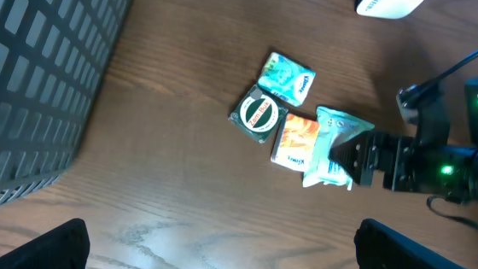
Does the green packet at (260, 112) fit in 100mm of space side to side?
yes

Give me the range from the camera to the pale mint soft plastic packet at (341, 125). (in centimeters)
Maybe 41.0cm.

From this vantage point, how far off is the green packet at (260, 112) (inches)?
The green packet at (260, 112) sits about 15.8in away.

